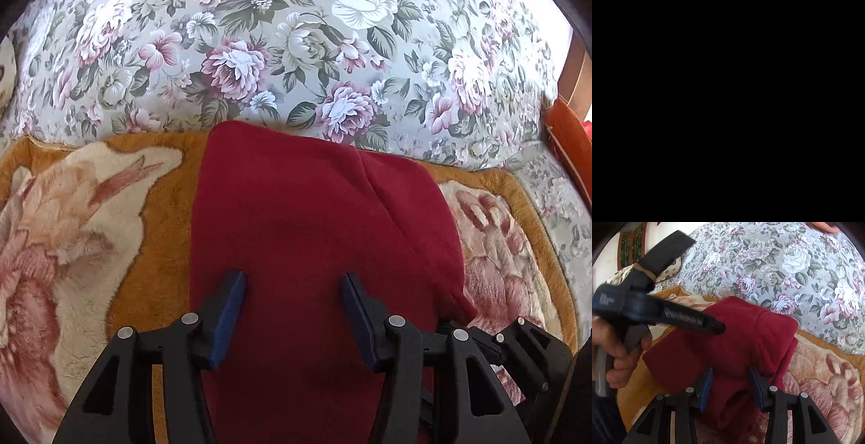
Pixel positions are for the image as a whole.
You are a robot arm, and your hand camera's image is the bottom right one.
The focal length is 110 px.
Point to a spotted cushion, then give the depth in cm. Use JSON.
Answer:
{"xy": [668, 271], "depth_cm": 45.2}

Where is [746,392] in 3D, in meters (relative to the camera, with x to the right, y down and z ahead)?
(0.018, 0.051, 0.101)

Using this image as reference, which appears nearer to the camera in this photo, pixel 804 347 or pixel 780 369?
pixel 780 369

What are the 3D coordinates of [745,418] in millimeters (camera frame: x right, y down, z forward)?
(16, 74, 85)

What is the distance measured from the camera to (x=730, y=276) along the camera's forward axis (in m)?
0.356

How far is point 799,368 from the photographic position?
149 millimetres

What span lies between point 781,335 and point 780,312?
20.0cm

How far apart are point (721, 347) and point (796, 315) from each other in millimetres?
273

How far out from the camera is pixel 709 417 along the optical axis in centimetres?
8.3

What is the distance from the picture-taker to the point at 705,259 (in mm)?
410

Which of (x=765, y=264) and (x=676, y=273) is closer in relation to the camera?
(x=765, y=264)

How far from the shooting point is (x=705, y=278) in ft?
1.390

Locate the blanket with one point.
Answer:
(831, 384)

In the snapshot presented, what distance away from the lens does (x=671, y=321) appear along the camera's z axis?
0.066 meters

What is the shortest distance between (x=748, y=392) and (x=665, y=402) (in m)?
0.080

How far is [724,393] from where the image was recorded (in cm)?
10.0

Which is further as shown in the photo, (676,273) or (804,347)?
(676,273)

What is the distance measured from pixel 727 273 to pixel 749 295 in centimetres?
14.2

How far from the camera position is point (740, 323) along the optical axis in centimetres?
16.3
